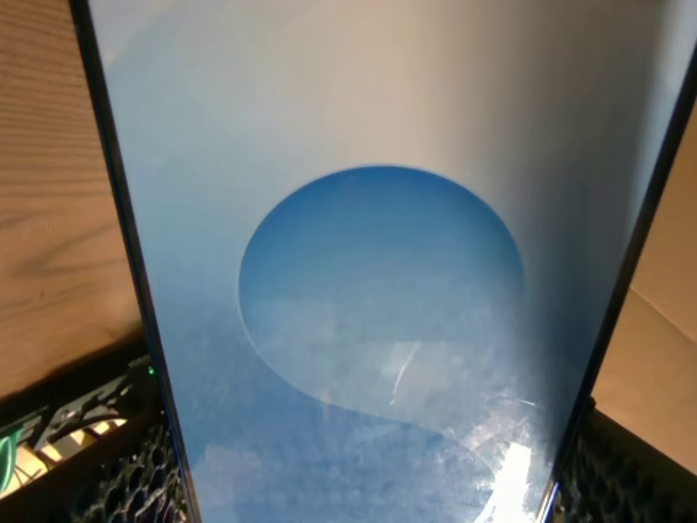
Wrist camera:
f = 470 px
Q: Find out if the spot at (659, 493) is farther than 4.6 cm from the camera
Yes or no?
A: yes
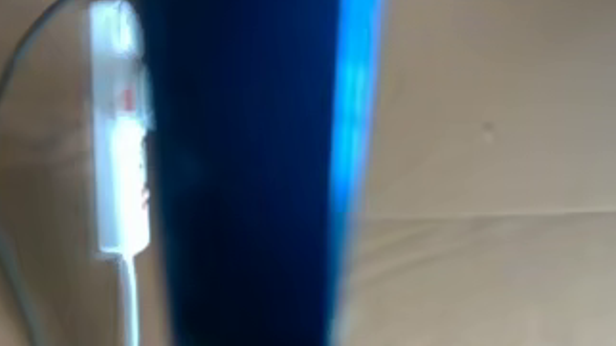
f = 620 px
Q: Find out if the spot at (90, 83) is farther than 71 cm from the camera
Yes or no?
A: no
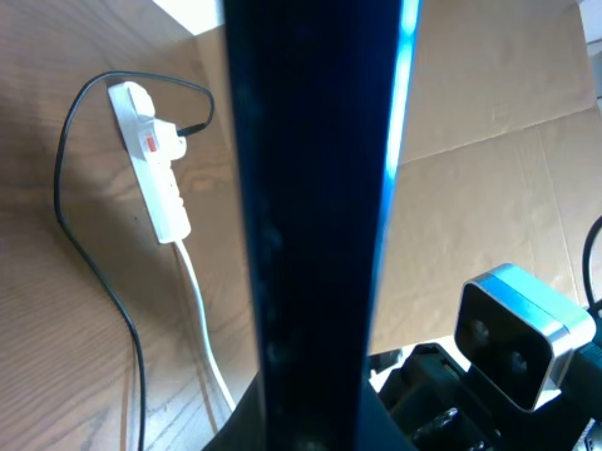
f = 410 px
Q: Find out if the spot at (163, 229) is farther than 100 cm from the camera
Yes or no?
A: no
